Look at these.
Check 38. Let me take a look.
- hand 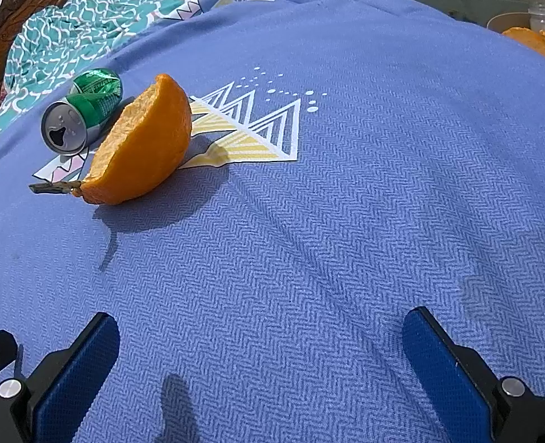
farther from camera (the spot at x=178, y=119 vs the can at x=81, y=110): the can at x=81, y=110
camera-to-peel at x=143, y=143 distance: 165 millimeters
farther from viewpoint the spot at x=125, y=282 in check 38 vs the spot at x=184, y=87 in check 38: the spot at x=184, y=87 in check 38
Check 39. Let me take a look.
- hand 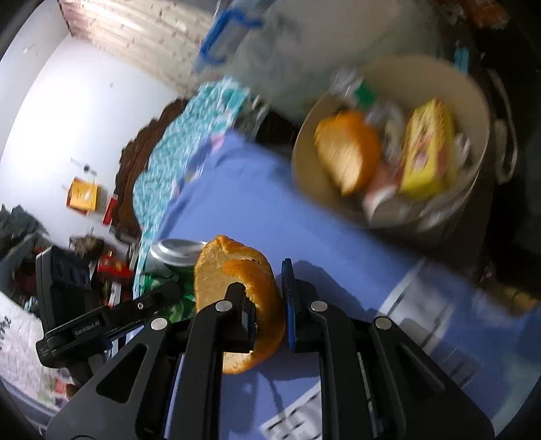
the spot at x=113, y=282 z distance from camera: 1718 millimeters
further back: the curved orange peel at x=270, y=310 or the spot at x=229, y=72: the spot at x=229, y=72
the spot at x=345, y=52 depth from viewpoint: 195 millimeters
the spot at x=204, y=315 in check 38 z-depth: 140 millimeters
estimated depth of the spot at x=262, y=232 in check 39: 187 millimeters
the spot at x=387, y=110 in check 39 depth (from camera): 187 millimeters
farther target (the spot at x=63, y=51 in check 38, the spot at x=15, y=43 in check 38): the spot at x=15, y=43 in check 38
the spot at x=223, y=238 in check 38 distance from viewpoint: 166 millimeters
